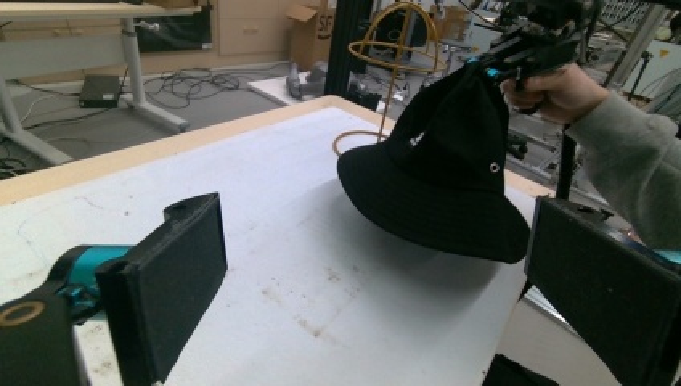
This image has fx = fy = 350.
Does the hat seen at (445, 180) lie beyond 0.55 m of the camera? No.
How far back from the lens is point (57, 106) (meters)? 1.94
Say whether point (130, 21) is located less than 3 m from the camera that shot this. Yes.
